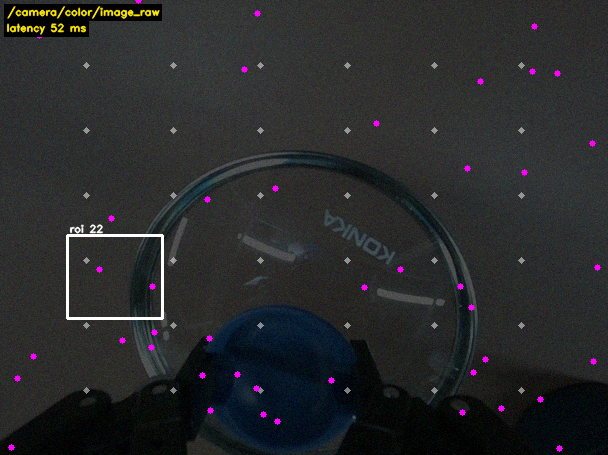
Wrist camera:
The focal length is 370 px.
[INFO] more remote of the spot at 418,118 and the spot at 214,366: The spot at 418,118
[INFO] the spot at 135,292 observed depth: 0.182 m
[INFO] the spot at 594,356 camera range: 0.422 m
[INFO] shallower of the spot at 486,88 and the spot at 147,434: The spot at 147,434
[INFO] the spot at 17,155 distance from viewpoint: 0.374 m
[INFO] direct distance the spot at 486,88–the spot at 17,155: 0.471 m
